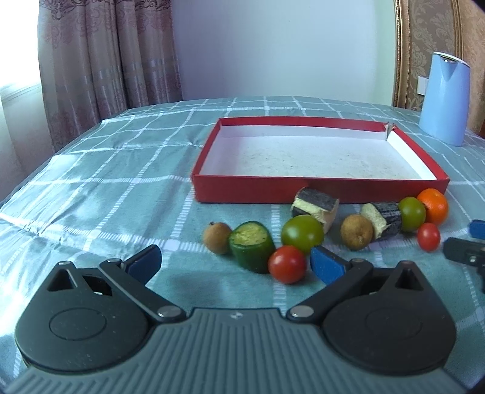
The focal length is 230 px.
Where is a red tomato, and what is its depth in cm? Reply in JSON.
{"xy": [287, 264], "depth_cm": 14.2}
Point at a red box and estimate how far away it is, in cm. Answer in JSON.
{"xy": [251, 159], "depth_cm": 30.9}
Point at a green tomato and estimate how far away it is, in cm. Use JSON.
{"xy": [302, 232], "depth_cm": 16.1}
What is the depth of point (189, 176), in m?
0.284
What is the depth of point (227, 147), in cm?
34.5
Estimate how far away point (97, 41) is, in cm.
63.7
